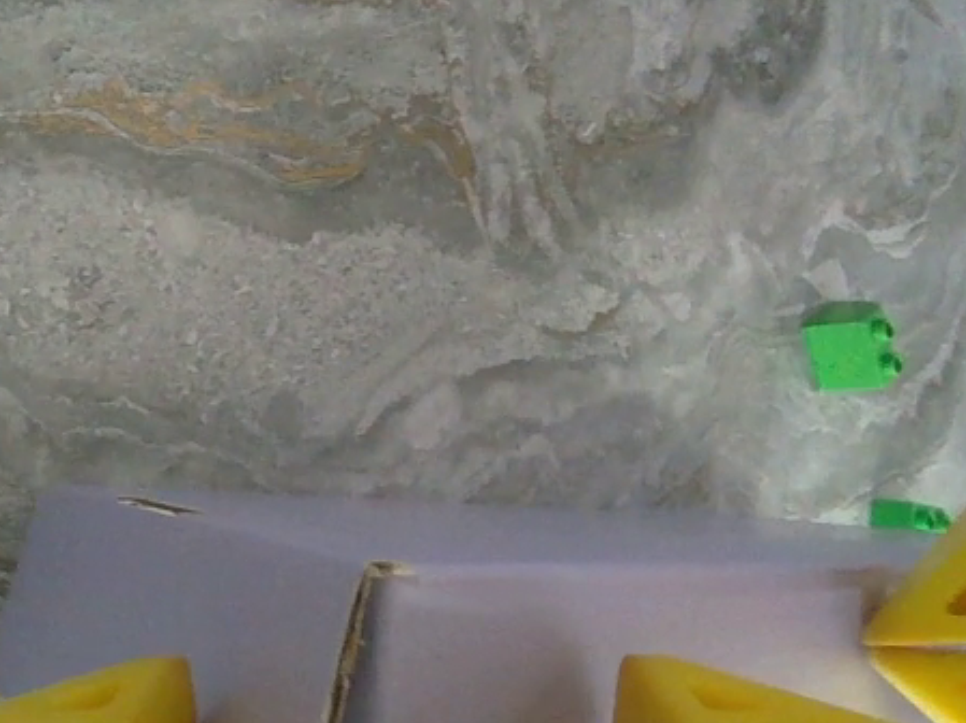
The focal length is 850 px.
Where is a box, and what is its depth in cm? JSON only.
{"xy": [407, 661], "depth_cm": 8.4}
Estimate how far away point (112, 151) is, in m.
0.21
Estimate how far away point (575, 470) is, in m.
0.29
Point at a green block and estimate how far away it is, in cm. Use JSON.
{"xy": [846, 334], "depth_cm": 35.8}
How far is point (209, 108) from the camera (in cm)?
22.3
